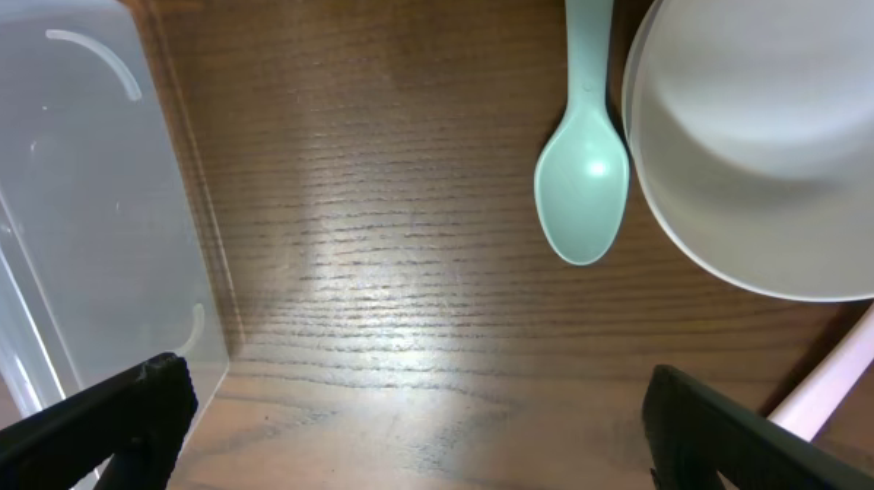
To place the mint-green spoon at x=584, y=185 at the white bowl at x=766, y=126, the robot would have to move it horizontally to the right in the image.
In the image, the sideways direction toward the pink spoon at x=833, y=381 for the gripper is right.
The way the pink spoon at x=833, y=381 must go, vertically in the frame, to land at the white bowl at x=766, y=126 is up.
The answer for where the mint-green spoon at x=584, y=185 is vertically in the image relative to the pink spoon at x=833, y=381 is up.
